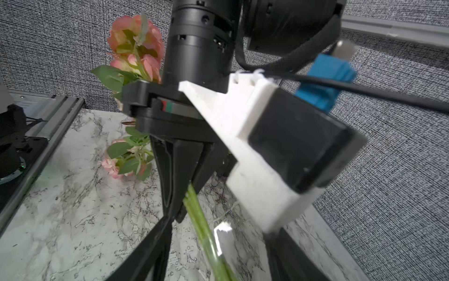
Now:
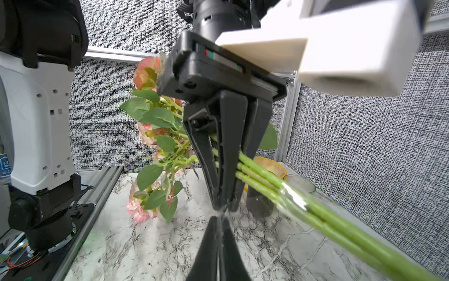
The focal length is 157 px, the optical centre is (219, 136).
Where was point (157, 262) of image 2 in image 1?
[120, 206]
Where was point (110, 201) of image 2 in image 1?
[67, 137]
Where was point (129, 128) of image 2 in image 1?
[91, 55]
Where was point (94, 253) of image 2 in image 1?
[50, 191]
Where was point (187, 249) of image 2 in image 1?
[151, 197]
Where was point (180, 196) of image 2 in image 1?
hidden
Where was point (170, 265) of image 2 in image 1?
[132, 209]
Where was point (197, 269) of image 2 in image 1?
on the gripper
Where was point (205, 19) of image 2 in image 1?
moved
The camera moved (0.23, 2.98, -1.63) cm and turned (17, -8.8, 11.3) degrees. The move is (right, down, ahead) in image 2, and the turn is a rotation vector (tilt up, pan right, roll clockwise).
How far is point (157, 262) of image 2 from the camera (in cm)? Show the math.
Match in image 1: (120, 206)
Lens distortion: small, but non-square pixels can throw off triangulation
Depth: about 31.5 cm
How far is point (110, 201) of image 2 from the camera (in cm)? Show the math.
Match in image 1: (67, 137)
Lens distortion: small, but non-square pixels can throw off triangulation
Depth: about 46.7 cm
